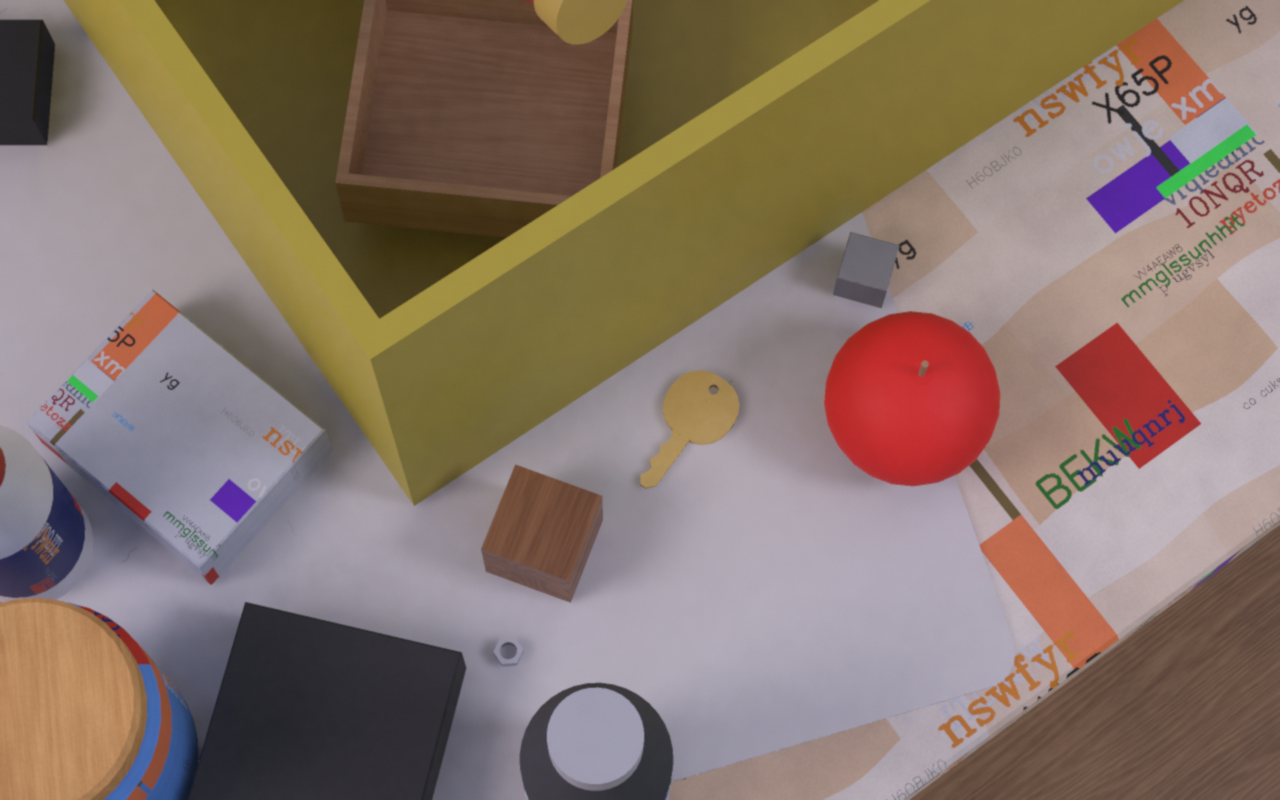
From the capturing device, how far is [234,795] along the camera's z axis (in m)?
0.843

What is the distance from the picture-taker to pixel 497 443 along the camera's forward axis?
90.5 cm

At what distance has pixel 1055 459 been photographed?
36.09 inches

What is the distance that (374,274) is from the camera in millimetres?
933

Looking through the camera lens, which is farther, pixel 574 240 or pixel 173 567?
pixel 173 567

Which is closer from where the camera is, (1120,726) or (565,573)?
(565,573)

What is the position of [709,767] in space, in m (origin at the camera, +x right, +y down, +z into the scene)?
(0.025, 0.134, 0.877)

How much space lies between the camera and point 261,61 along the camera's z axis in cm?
96.0

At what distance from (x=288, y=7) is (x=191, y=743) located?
30.2 centimetres

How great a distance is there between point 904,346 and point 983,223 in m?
0.102

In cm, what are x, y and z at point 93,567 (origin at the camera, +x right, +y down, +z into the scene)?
(-20.4, 6.3, 89.8)

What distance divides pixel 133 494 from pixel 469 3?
0.227 metres

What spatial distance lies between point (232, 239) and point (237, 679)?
17.7 centimetres

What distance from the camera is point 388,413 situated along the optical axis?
2.622 feet

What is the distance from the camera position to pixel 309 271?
2.475 feet

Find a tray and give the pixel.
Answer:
[476, 115]

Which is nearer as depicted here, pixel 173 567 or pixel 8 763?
pixel 8 763

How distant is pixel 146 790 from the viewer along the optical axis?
0.806 meters
